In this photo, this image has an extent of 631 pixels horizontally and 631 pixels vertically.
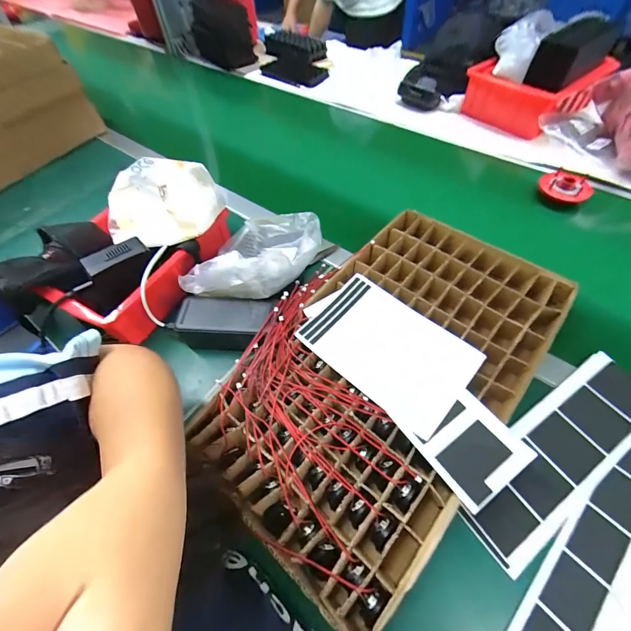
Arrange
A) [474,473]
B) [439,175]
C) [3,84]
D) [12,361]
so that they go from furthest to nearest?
[439,175] > [3,84] > [474,473] > [12,361]

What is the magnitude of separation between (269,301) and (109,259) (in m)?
0.208

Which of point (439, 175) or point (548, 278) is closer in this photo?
point (548, 278)

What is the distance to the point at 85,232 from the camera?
47.1 centimetres

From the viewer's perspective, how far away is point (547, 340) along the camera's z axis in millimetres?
362

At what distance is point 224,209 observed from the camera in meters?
0.468

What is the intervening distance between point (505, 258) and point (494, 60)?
2.261 ft

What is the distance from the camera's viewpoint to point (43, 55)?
557 millimetres

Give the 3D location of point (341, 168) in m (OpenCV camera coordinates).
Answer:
(0.087, -0.493, 1.066)

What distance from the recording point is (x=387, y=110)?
110.5 cm

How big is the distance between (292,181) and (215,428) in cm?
86.2

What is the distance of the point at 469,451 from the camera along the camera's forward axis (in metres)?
0.300

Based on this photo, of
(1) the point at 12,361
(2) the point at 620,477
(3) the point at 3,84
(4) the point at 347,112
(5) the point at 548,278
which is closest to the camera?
(1) the point at 12,361

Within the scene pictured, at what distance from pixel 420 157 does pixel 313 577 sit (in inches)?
40.38

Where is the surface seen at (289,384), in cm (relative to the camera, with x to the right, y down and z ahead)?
(-2.8, 7.5, 34.4)

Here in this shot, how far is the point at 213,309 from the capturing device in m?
0.408

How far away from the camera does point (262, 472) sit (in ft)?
0.999

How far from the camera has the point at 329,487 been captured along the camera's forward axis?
0.305m

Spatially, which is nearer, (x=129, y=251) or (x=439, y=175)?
(x=129, y=251)

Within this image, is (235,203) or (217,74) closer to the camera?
(235,203)

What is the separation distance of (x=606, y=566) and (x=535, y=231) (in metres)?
0.874

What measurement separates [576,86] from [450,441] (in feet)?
3.028

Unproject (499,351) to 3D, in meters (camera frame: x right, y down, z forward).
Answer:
(0.209, 0.041, 0.361)
